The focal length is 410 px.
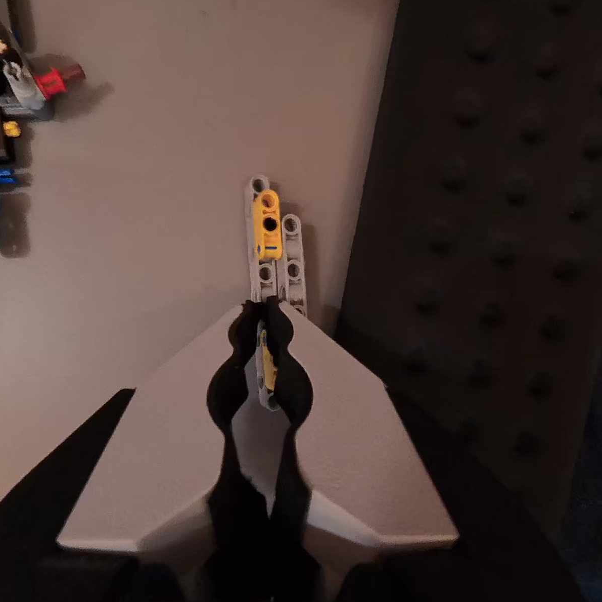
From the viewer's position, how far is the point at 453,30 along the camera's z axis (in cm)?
15.5

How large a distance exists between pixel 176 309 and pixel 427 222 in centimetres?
9.7

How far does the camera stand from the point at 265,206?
157 mm

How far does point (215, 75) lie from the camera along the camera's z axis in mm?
164

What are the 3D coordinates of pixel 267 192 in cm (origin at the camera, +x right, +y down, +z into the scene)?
(-1.3, -3.8, 15.3)

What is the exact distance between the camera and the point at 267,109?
6.52 inches

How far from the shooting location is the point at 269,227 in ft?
0.509

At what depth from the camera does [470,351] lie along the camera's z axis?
14.9 cm

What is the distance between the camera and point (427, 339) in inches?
5.81

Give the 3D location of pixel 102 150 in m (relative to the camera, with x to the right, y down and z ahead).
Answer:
(-0.075, -0.055, 0.155)

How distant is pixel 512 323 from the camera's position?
152mm

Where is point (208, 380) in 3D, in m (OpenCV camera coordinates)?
(-0.023, 0.020, 0.095)

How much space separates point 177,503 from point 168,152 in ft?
0.440

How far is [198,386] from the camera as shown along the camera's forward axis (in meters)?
0.093
